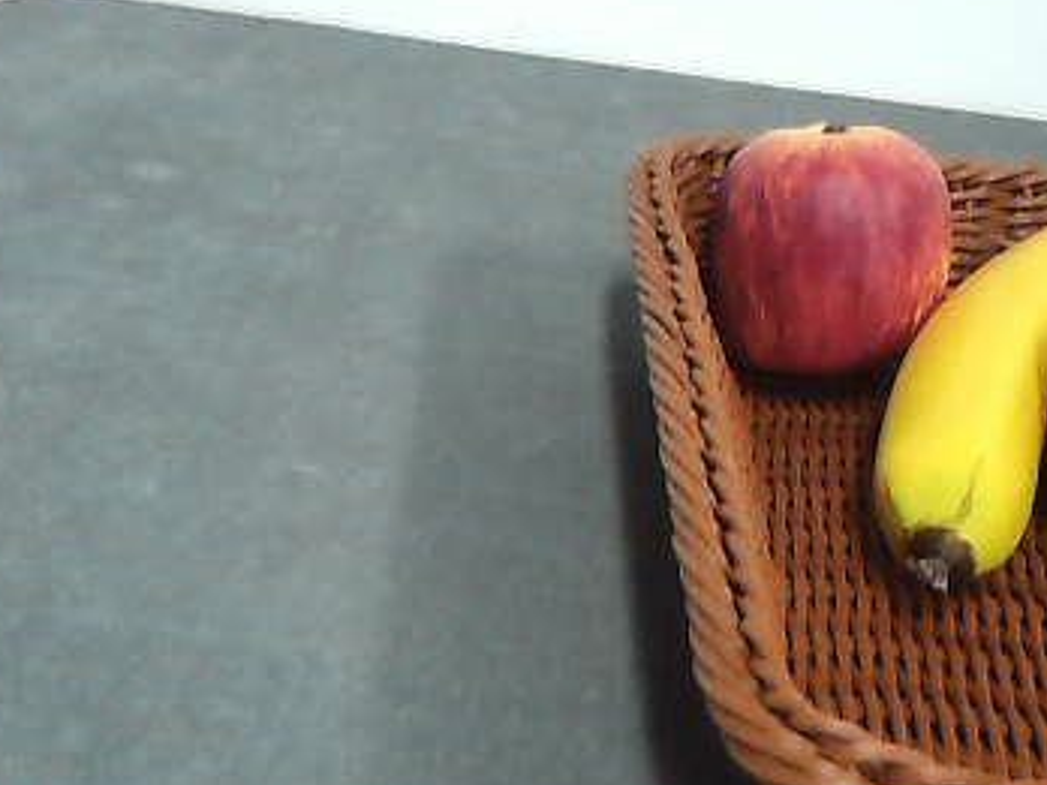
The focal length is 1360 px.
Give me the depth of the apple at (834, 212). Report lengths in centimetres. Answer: Somewhere near 36.9 cm.
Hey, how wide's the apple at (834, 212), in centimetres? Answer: 6.5 cm, roughly.
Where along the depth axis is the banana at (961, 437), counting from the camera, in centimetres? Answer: 32.7 cm, roughly.
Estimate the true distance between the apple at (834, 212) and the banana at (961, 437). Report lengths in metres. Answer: Looks like 0.079 m.
